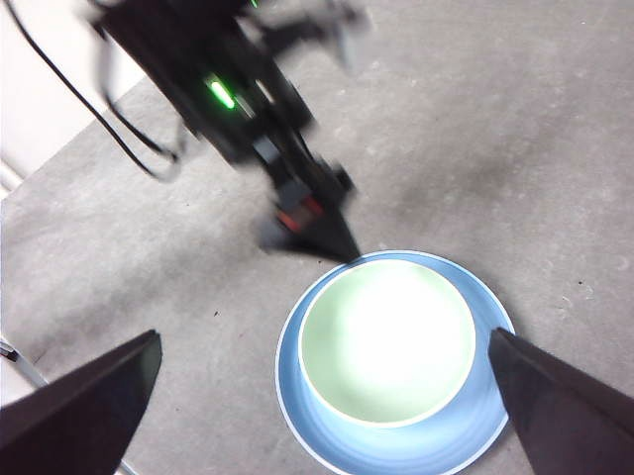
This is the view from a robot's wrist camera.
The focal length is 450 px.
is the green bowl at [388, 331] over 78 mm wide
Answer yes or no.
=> yes
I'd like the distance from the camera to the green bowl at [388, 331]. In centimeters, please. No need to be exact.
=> 40 cm
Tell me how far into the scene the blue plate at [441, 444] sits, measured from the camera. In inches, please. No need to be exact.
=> 13 in
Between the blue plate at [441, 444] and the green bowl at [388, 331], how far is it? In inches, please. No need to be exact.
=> 4 in
